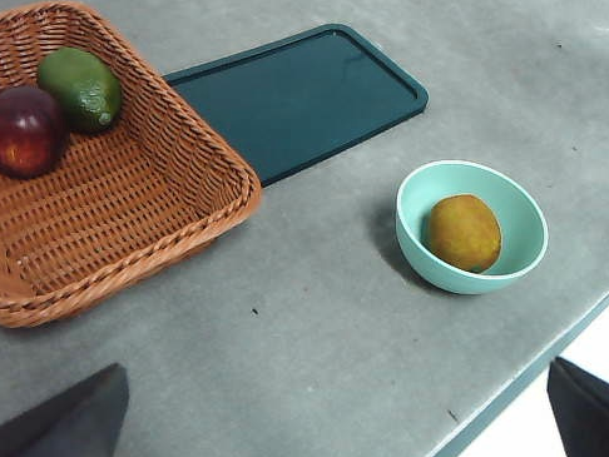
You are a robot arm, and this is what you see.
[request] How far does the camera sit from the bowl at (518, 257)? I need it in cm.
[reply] 44.9 cm
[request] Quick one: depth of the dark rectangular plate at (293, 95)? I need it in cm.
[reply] 58.4 cm
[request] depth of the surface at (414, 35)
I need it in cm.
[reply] 69.3 cm
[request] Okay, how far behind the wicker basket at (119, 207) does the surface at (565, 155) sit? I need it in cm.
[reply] 12.9 cm
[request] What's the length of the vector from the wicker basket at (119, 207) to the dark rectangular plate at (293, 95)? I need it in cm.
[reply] 21.9 cm
